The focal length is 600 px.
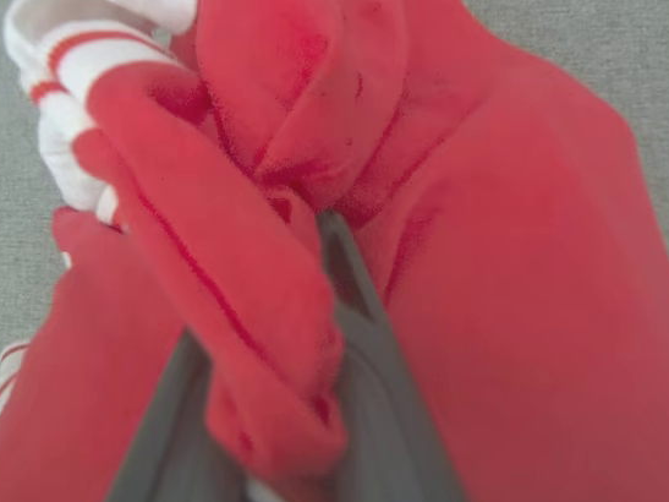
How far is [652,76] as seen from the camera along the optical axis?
0.662 feet

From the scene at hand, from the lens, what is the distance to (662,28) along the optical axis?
0.203 meters

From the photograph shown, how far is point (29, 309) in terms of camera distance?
231 millimetres

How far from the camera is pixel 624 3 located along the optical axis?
0.675ft

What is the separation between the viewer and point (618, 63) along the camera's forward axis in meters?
0.204

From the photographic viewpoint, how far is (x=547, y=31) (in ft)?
0.682
